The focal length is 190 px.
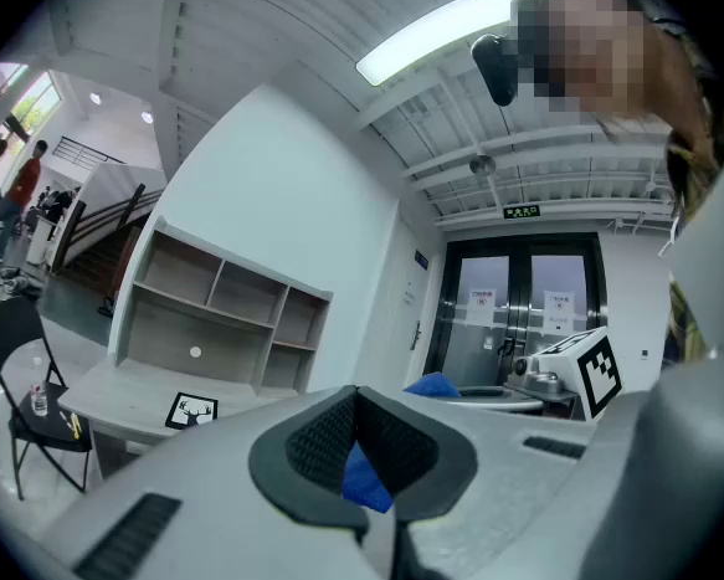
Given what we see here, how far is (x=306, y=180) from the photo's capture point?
104.4cm

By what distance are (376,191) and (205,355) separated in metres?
1.633

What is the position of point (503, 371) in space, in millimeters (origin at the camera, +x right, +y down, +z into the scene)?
(1584, 897, 1702)

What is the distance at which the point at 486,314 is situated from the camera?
2.062 metres

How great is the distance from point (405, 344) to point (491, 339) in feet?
3.477

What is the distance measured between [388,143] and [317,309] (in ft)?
5.749

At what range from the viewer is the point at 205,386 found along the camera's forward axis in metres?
0.601

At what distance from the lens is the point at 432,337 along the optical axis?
2.308 metres

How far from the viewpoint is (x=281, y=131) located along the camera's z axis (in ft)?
2.950

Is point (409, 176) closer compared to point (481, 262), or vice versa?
point (409, 176)

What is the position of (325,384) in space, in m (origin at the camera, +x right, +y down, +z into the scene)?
(-0.245, 0.645, 1.178)

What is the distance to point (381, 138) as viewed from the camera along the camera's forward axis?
5.077 ft

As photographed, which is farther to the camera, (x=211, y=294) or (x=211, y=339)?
(x=211, y=339)

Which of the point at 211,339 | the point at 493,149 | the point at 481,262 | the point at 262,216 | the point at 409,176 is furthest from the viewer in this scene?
the point at 481,262

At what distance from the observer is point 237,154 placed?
75.1 centimetres

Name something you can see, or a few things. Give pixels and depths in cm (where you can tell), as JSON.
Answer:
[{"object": "paper notices", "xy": [560, 307]}, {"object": "green sign", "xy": [522, 211], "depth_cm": 135.9}, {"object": "glass doors", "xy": [514, 343]}]

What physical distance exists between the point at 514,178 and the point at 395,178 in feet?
4.182

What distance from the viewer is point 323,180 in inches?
44.49
